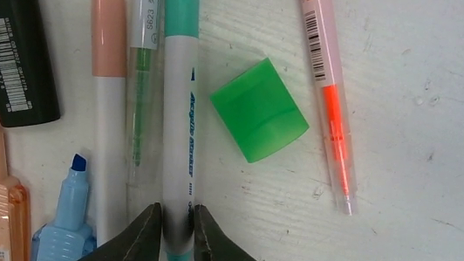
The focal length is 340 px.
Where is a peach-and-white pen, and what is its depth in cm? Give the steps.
Pixel: (108, 1)
Endpoints: (96, 116), (125, 116)
Span in the image = 125 − 96 = 29 px
Actual span ≈ 1.1 cm
Depth = focal length × actual span ÷ span in the image = 340 × 1.1 ÷ 29 = 12.9 cm
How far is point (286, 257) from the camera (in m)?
0.153
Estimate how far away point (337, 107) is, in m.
0.128
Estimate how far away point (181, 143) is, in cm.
13.3
